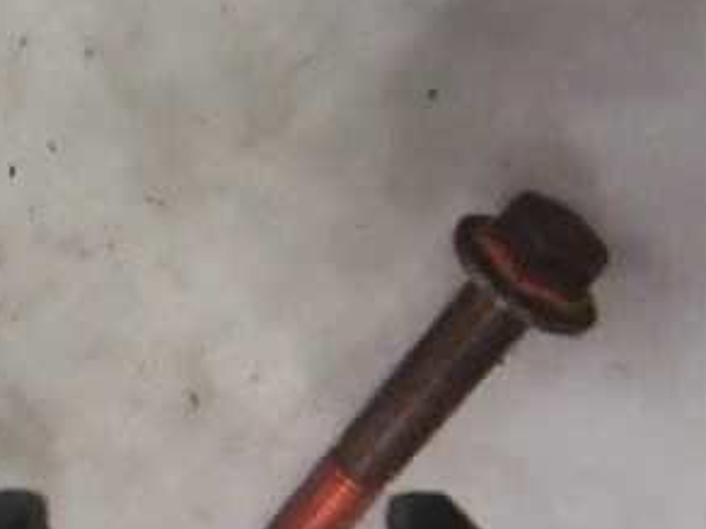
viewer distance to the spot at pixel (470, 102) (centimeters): 15.9
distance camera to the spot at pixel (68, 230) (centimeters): 18.0
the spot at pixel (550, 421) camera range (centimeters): 16.8
